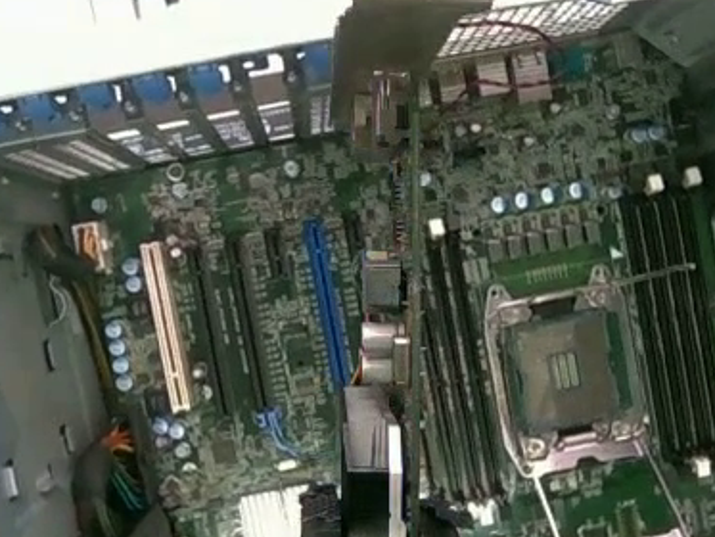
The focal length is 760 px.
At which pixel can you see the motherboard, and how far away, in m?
(572,202), 0.398 m

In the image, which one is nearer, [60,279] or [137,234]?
[60,279]

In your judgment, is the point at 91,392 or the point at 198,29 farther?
the point at 91,392

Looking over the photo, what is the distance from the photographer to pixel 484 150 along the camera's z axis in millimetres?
393

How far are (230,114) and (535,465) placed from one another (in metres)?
0.234

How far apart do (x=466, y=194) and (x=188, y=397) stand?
0.175m

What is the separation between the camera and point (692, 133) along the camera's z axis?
40.0cm

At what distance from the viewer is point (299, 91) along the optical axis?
28.6cm

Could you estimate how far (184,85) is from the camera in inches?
10.90

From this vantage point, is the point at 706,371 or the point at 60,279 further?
the point at 706,371

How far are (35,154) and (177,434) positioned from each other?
0.158 meters

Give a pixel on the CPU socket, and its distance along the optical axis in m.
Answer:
[560,374], 0.397 m

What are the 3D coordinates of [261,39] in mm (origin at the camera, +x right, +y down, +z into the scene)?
(-31, -73, 241)

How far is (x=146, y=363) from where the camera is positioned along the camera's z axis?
385mm

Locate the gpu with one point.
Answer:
[413, 0]

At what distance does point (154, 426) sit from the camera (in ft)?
1.251

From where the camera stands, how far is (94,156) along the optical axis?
33.3cm

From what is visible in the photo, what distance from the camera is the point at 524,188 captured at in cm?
39.6

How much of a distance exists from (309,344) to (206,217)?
3.32 inches

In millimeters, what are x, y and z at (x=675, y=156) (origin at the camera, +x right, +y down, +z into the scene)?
(167, -59, 400)
